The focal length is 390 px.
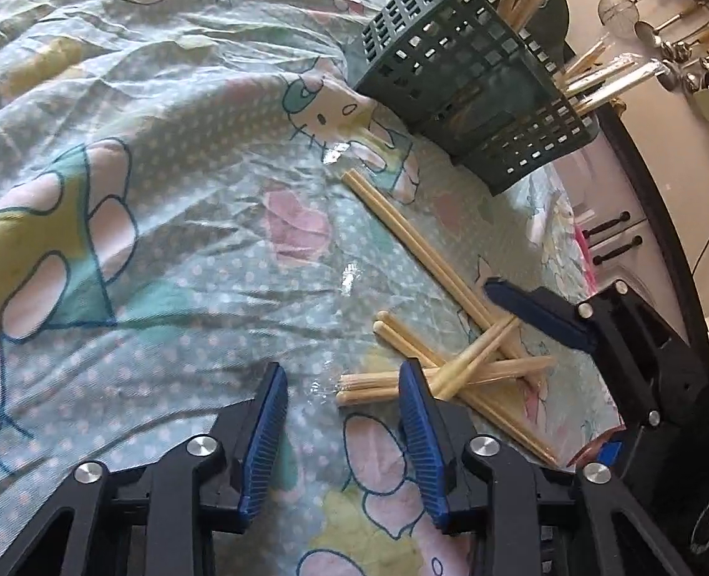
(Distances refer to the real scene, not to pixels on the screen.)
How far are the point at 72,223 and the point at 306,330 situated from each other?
8.7 centimetres

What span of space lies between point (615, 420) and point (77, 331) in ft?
1.713

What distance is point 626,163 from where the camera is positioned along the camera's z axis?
616 millimetres

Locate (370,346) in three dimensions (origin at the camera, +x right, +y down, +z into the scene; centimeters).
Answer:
(0.6, 2.4, 15.4)

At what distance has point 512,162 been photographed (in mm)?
293

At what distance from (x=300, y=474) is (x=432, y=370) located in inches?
3.06

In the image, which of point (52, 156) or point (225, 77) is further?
point (225, 77)

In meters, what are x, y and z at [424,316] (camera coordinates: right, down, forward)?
(0.034, 0.014, 0.185)

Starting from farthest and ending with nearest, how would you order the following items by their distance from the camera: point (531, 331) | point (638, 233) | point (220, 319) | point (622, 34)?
1. point (622, 34)
2. point (638, 233)
3. point (531, 331)
4. point (220, 319)

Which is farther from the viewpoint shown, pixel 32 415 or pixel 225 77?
pixel 225 77

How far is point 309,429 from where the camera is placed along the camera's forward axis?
0.122 metres

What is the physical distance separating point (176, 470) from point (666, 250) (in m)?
0.884

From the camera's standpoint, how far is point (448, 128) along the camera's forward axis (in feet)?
0.868

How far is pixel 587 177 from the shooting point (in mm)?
693

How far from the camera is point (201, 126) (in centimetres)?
12.9

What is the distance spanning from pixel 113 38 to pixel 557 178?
0.610 m

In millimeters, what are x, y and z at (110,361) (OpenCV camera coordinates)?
(-66, 20, 88)

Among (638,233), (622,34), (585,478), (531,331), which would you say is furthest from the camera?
(622,34)

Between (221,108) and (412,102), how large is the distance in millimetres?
151

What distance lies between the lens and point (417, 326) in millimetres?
179

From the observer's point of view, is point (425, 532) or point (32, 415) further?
point (425, 532)

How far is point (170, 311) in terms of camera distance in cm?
10.5

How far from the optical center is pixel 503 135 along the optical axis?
0.268 m
